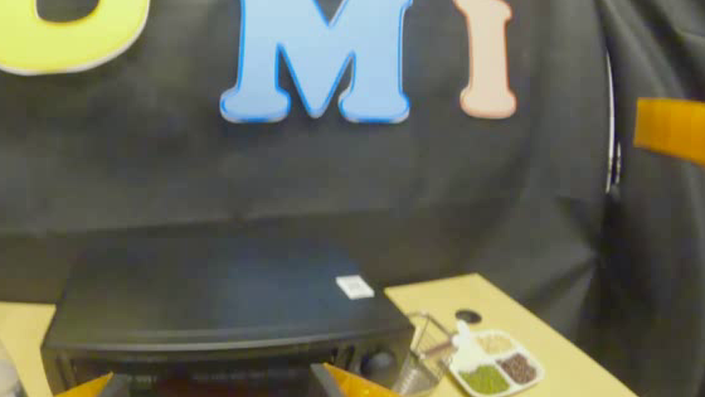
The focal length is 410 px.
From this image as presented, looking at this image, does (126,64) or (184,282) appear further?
(126,64)

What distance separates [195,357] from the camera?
291mm

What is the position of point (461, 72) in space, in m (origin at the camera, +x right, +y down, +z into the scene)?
(0.240, -0.279, 0.772)

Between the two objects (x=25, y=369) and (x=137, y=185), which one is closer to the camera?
(x=25, y=369)

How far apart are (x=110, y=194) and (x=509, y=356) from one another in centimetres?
71.2

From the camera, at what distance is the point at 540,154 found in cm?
95.1

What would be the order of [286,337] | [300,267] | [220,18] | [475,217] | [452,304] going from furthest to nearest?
[475,217], [452,304], [220,18], [300,267], [286,337]

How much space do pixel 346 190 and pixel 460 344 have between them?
360 millimetres

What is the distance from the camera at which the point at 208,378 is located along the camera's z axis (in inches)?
14.65

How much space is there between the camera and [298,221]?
27.34 inches

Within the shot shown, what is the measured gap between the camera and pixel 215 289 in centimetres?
38.3

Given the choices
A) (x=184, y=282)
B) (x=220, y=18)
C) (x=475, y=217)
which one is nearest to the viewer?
(x=184, y=282)

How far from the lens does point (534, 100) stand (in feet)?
2.941

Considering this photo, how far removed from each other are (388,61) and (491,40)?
0.293m

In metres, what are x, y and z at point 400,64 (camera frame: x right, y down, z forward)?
(0.103, -0.269, 0.703)

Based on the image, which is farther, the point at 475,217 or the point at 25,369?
the point at 475,217

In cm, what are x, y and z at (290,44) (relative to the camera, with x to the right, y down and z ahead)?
(-8.5, -27.9, 60.0)

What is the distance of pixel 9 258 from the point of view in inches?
18.76

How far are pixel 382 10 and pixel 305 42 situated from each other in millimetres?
172

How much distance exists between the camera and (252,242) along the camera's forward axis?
52.1 cm

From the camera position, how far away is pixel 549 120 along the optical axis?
943mm

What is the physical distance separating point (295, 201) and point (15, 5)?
591 mm

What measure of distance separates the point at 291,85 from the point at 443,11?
37.7 cm
